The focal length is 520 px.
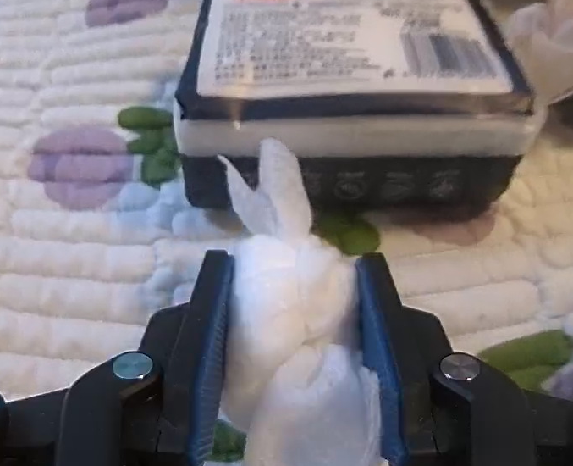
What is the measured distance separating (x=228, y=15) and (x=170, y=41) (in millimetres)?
70

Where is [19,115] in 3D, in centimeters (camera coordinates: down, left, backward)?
(-4.7, 11.7, -20.4)

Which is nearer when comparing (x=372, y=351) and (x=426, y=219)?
(x=372, y=351)

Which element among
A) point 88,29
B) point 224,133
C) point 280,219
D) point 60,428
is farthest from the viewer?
point 88,29

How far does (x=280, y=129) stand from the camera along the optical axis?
148 millimetres

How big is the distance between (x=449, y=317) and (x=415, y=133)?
0.192ft

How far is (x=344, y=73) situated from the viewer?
0.15m

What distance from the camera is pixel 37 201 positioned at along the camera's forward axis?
0.18 meters

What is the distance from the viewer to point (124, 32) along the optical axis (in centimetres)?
23.1

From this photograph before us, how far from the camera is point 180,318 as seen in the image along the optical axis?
97mm

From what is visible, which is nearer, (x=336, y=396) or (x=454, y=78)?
(x=336, y=396)

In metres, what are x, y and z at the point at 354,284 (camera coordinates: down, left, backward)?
(0.011, -0.014, -0.111)

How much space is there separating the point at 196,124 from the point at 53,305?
0.251 feet

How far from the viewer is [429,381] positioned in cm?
7.9

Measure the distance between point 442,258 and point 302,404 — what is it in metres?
0.09

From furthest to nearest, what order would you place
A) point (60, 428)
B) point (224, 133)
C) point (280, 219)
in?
point (224, 133), point (280, 219), point (60, 428)

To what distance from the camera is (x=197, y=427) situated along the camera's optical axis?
0.07 meters

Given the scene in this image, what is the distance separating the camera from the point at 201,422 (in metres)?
0.08

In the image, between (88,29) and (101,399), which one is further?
(88,29)

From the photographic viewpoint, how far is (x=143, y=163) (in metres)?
0.19

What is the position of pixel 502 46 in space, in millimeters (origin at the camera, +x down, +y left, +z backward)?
(-62, -75, -161)

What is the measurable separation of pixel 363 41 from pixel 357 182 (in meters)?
0.04

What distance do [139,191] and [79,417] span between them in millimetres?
128
